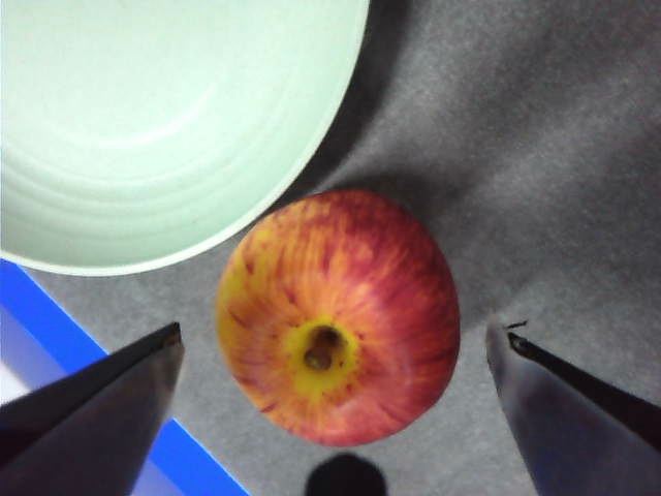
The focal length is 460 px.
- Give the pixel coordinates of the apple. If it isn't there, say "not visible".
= (338, 314)
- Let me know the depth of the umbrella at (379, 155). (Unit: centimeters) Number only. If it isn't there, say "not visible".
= not visible
